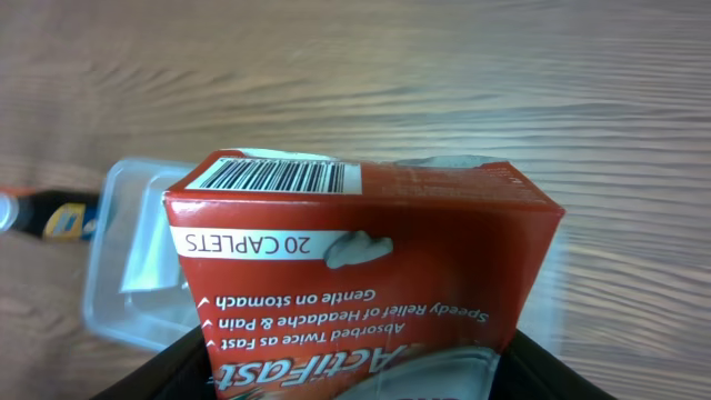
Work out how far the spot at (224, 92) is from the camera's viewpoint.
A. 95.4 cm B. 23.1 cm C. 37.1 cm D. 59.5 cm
C.
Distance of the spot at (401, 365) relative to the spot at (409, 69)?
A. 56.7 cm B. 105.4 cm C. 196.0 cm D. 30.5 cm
D.
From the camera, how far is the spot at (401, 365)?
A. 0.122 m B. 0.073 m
B.
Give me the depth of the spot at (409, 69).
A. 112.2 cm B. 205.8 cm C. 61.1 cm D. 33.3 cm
D.
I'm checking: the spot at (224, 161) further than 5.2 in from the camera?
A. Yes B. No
B.
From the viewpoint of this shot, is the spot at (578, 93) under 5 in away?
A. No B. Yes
A.
